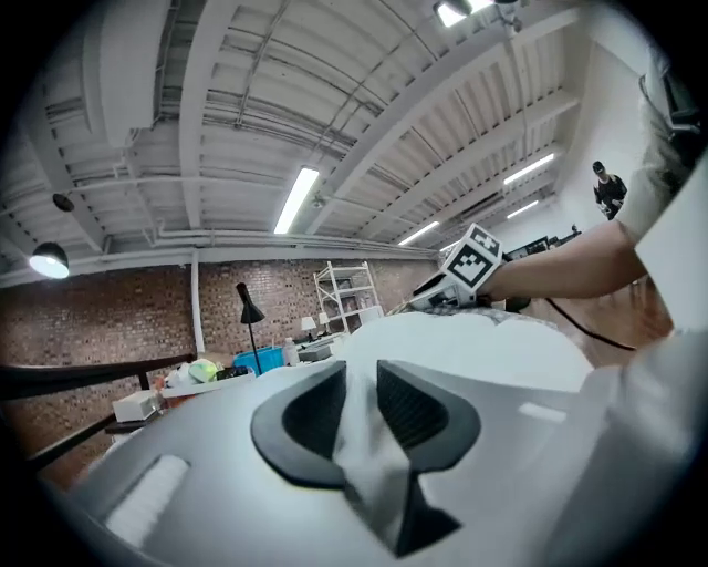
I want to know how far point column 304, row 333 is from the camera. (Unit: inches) 112.3 inches
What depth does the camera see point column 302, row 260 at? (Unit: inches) 131.5 inches
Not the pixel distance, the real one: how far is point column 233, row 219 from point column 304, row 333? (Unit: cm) 233.3 centimeters
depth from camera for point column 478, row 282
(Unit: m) 0.221 meters
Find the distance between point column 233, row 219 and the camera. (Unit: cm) 234.2 centimeters
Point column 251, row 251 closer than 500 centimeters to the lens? yes
